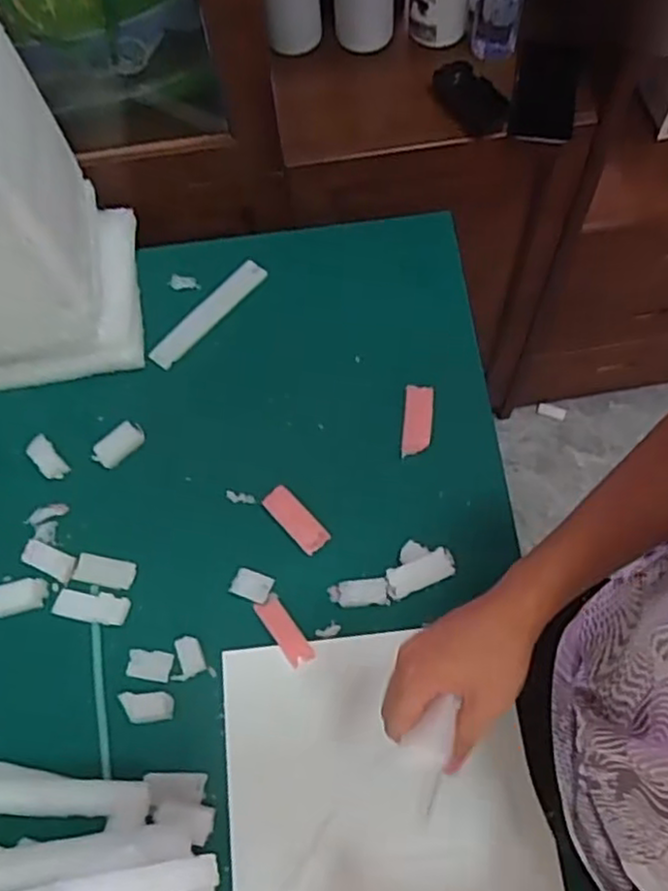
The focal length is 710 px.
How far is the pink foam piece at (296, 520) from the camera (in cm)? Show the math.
Opposite edges: (270, 491), (322, 548)
Real size ≈ 8.2 cm
Apparent size = √((322 - 270)² + (548 - 491)²) = 77 px
Distance from the camera = focal length × real size / apparent size = 710 × 8.2 / 77 = 75.6 cm
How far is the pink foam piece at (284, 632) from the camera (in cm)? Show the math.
Opposite edges: (264, 601), (307, 664)
Real size ≈ 7.7 cm
Apparent size = √((307 - 264)² + (664 - 601)²) = 76 px
Distance from the camera = focal length × real size / apparent size = 710 × 7.7 / 76 = 71.9 cm
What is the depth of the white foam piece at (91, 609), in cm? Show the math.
Opposite edges: (53, 603), (128, 612)
Real size ≈ 7.8 cm
Apparent size = √((128 - 53)² + (612 - 603)²) = 76 px
Distance from the camera = focal length × real size / apparent size = 710 × 7.8 / 76 = 72.9 cm
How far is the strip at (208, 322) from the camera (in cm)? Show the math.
Opposite edges: (155, 365), (260, 265)
Real size ≈ 17.2 cm
Apparent size = √((260 - 155)² + (365 - 265)²) = 145 px
Distance from the camera = focal length × real size / apparent size = 710 × 17.2 / 145 = 84.2 cm
